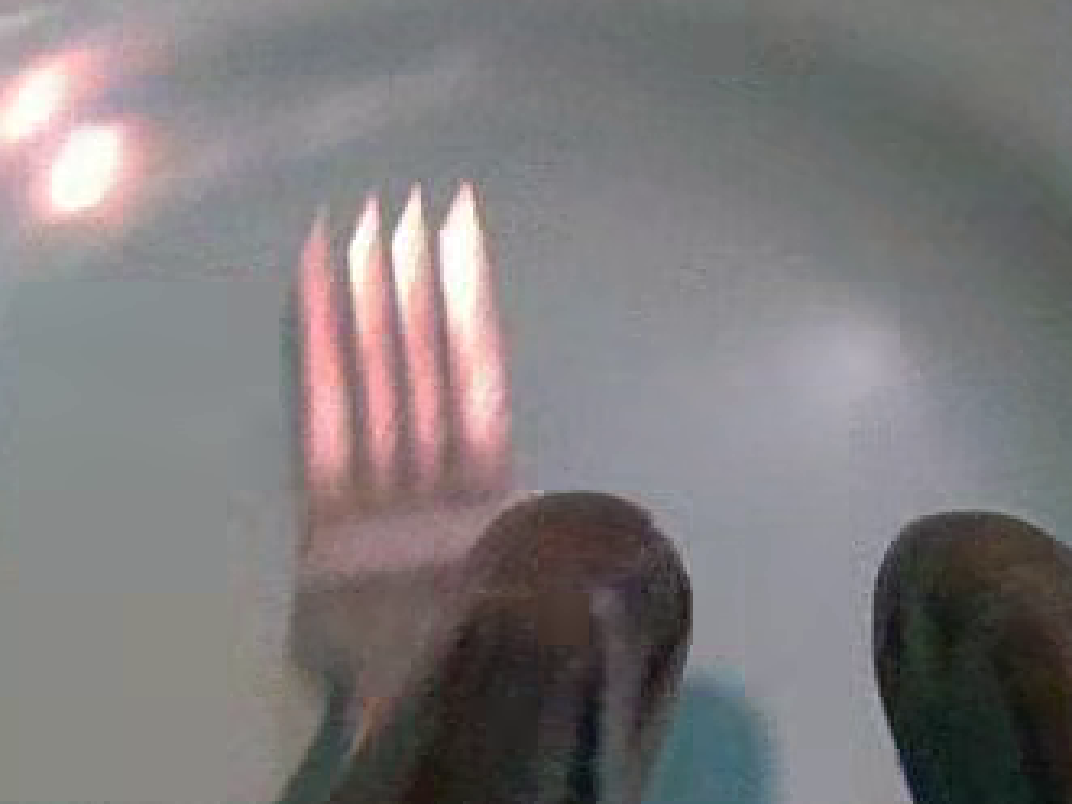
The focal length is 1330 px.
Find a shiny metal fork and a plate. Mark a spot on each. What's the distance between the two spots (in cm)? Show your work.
Shiny metal fork: pixel (399, 390), depth: about 15.8 cm
Plate: pixel (882, 225), depth: about 16.0 cm
Gap in the image plane: about 6.1 cm
Depth gap = 16.0 - 15.8 = 0.2 cm
Total distance = sqrt(gap in the image plane^2 + depth gap^2) = sqrt(6.1^2 + 0.2^2) = 6.1 cm
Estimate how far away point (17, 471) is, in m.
0.156
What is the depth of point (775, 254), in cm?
16.2
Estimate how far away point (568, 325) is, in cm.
16.2
